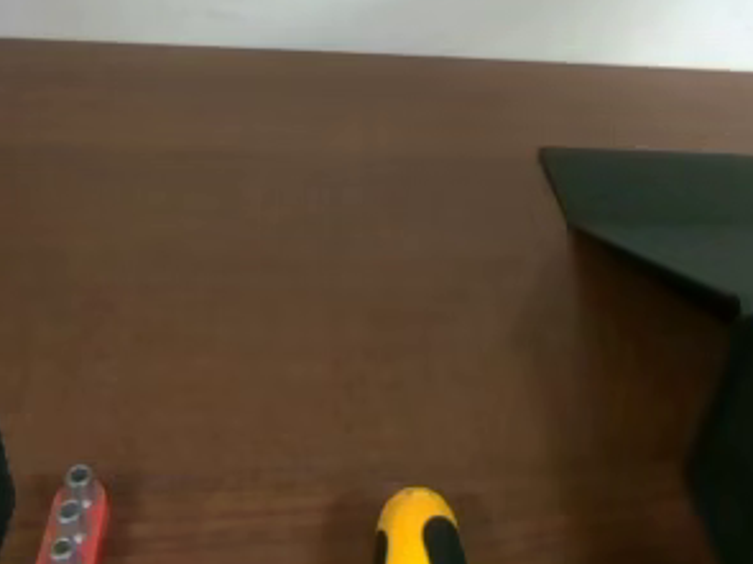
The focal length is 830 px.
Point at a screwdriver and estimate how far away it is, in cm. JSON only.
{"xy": [417, 555], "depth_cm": 24.0}
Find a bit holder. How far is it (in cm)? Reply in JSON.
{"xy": [65, 544], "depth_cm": 24.8}
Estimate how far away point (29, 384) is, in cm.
32.2
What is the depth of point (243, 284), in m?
0.387
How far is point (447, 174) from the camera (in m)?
0.492
